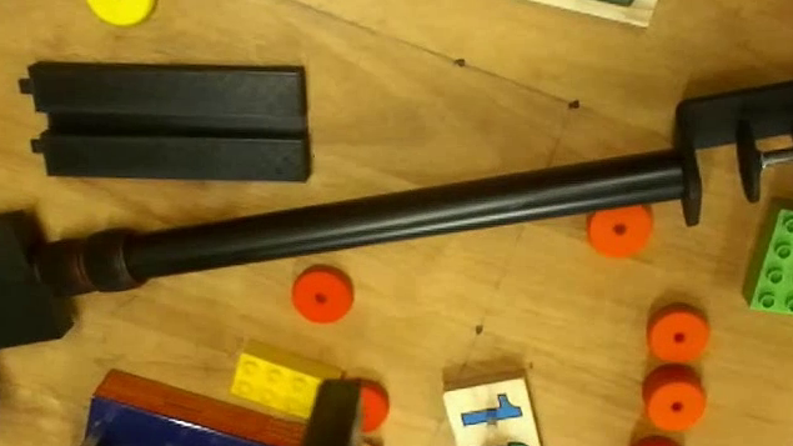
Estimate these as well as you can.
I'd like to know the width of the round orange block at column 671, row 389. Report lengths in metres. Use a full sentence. Measured across, the round orange block at column 671, row 389 comes to 0.038 m.
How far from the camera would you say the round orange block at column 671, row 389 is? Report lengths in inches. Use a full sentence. The range from the camera to the round orange block at column 671, row 389 is 22.3 in.
